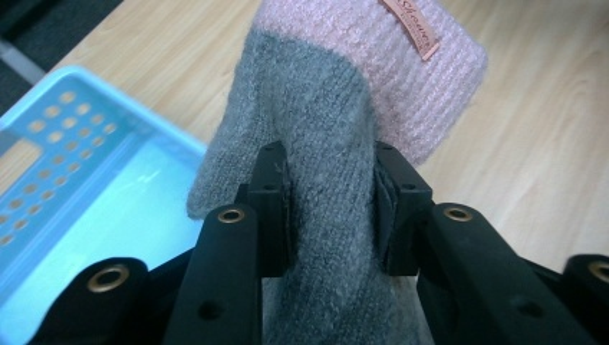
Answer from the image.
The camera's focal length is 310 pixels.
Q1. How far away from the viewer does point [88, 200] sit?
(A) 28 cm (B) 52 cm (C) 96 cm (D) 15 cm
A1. A

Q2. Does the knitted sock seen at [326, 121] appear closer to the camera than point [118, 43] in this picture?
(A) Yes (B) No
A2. A

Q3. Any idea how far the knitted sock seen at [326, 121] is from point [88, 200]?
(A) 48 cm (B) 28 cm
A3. B

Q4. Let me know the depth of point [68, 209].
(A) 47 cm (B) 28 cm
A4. B

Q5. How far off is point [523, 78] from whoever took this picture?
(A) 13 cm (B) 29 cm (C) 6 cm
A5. B

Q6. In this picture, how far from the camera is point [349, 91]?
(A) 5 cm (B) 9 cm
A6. B

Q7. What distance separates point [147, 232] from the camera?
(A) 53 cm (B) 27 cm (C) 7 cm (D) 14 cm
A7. B

